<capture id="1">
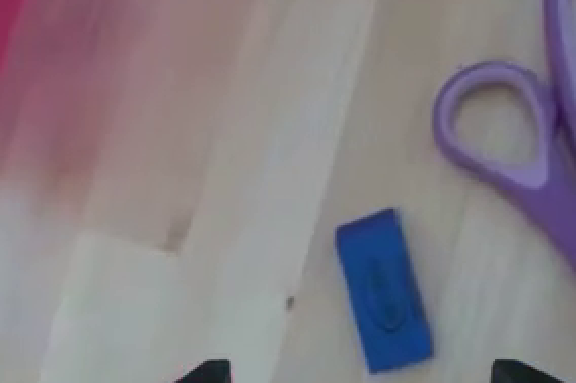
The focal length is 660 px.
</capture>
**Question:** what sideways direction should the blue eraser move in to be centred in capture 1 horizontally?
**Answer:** left

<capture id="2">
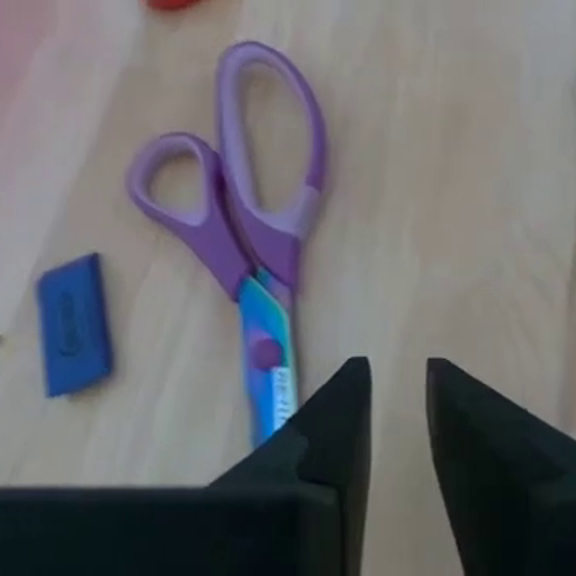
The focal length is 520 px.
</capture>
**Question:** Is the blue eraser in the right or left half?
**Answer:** left

